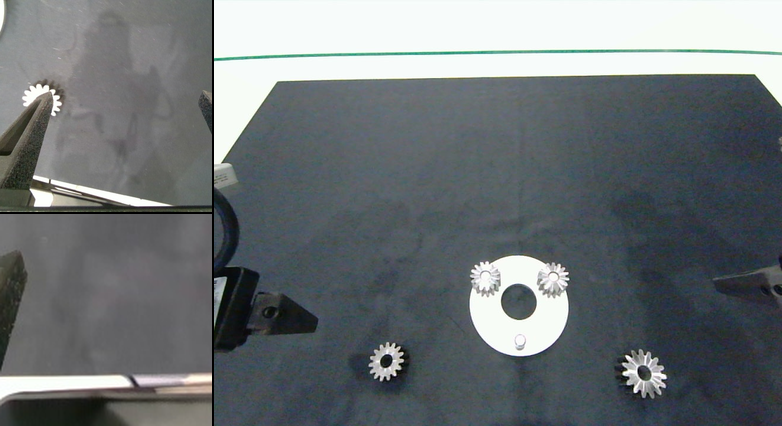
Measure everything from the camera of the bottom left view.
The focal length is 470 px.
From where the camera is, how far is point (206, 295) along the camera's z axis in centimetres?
30.5

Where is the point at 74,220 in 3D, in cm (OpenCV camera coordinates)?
(-1.8, -5.9, 27.6)

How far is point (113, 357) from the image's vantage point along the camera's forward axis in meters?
0.344

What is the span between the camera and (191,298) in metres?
0.307

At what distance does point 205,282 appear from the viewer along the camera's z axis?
0.299 m

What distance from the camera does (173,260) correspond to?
290 millimetres

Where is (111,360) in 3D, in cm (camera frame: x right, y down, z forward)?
(0.6, 2.9, 34.7)

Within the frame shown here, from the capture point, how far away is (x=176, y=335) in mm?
328

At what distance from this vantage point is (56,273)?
301 millimetres

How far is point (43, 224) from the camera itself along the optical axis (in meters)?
0.279

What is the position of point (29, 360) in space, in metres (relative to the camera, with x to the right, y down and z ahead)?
(-0.054, 0.028, 0.350)

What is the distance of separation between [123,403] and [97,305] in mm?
148

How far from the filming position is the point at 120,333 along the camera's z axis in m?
0.329
